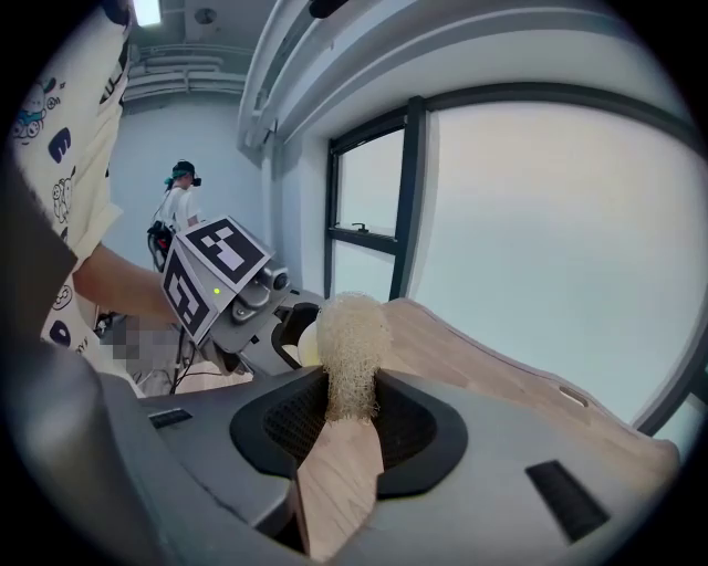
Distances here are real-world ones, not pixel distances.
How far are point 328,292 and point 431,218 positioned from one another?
122.5 centimetres

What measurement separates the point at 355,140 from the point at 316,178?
1.502 feet

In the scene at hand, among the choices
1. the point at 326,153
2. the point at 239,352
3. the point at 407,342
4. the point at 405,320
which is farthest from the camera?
the point at 326,153

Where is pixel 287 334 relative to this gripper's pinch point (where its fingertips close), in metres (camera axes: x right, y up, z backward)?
(-0.068, -0.006, -0.068)

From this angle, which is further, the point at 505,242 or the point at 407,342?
the point at 505,242

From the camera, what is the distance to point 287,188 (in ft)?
4.92

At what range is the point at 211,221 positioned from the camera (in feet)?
0.36

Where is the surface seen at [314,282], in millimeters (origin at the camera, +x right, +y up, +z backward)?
(-385, -4, -1612)

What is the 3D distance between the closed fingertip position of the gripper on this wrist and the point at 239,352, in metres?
0.08

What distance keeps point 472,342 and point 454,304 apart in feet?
1.41

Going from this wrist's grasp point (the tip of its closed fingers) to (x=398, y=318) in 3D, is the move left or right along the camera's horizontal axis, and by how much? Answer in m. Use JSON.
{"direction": "right", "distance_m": 0.155}

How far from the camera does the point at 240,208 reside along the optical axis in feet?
5.40

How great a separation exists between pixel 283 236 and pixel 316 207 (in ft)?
1.95

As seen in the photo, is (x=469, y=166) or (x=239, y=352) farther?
(x=469, y=166)

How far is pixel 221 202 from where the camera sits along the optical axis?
1503mm

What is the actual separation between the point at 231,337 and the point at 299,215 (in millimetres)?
1445

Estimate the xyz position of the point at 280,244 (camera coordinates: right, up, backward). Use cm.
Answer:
(-88.4, 45.0, -188.8)

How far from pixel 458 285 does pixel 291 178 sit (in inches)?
64.07

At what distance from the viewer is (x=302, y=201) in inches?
51.08

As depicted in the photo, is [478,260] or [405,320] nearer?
[405,320]

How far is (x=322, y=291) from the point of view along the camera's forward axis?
1704 millimetres

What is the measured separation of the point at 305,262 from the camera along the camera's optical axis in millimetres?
1493

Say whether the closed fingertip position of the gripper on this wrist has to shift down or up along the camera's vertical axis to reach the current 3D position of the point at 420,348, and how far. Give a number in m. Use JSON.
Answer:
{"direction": "down", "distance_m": 0.123}

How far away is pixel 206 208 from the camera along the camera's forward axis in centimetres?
141.8

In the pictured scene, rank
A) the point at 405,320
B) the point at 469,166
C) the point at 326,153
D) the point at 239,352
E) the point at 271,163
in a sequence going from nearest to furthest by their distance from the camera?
the point at 239,352, the point at 405,320, the point at 469,166, the point at 326,153, the point at 271,163

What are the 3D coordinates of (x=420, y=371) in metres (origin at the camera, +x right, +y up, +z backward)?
(0.152, -0.204, -0.336)

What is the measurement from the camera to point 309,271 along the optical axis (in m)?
1.54
